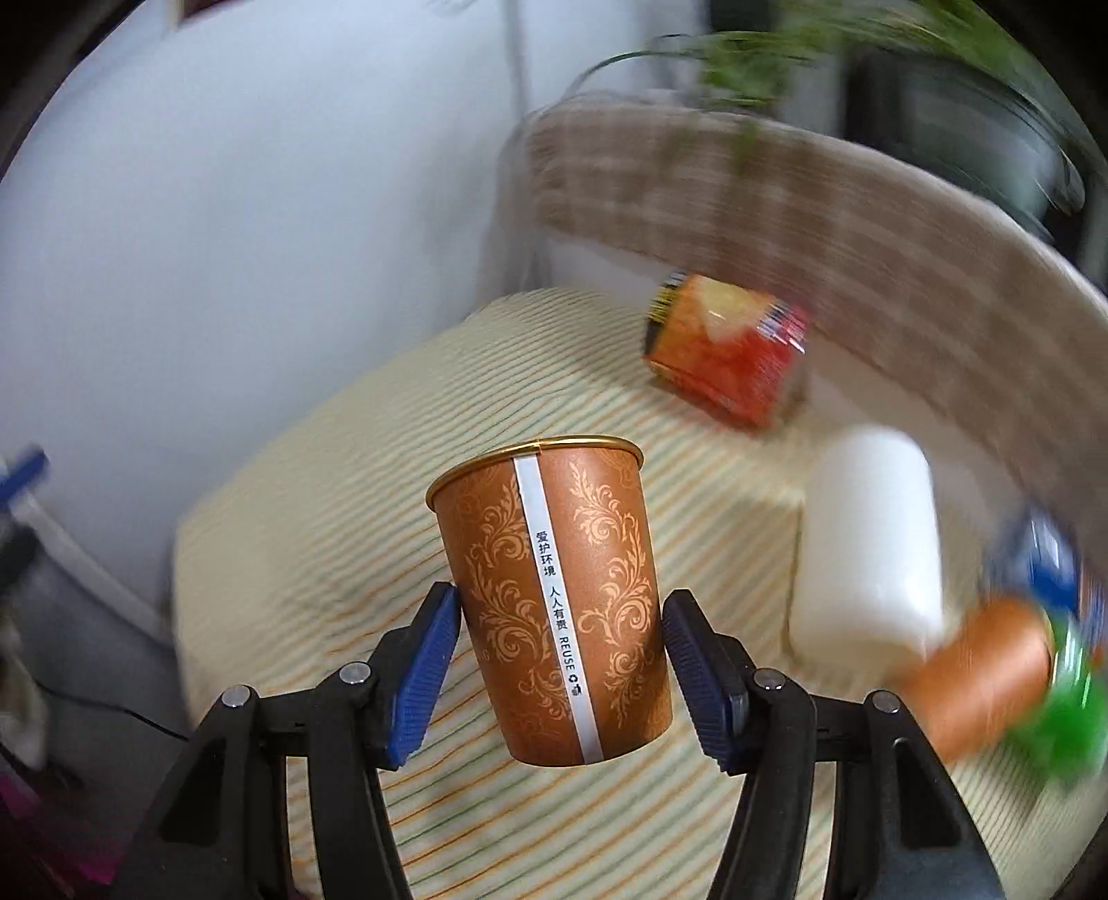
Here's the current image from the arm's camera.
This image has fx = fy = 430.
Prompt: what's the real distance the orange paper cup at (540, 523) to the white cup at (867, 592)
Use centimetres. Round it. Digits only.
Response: 12

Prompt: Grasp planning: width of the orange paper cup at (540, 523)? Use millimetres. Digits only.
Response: 50

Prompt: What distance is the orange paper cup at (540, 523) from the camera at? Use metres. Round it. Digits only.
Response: 0.10

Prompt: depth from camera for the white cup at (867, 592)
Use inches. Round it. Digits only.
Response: 5

